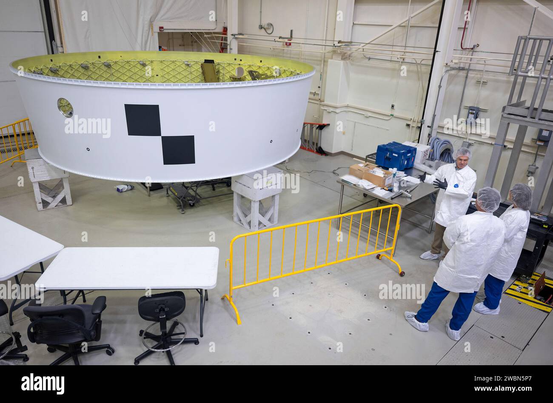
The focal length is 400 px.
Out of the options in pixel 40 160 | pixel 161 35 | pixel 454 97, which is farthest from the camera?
pixel 161 35

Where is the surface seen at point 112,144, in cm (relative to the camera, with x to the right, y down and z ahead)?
(-194, -68, 478)

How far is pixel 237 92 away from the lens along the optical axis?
4.75 meters

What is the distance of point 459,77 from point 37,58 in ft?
22.6

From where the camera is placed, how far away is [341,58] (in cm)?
878

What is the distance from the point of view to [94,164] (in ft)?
16.5

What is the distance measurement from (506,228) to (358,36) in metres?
5.80

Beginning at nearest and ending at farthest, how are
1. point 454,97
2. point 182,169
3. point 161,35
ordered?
point 182,169
point 454,97
point 161,35

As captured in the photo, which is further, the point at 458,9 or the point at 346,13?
the point at 346,13

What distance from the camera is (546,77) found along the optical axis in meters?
4.84

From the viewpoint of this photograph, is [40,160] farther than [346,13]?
No

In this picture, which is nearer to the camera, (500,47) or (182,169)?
(182,169)

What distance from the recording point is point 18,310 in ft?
14.5

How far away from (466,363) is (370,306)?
1102 mm

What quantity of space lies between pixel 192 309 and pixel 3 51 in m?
7.94

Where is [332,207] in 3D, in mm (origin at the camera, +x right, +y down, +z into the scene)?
(965, 95, 6887)

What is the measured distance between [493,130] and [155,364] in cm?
635

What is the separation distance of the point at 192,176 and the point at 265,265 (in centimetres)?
148

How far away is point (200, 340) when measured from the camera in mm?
4023

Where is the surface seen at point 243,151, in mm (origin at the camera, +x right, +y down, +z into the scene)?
(-427, -654, 5285)

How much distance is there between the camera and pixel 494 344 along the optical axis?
4199mm

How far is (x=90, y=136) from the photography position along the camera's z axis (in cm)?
477

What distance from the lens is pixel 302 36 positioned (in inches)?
373
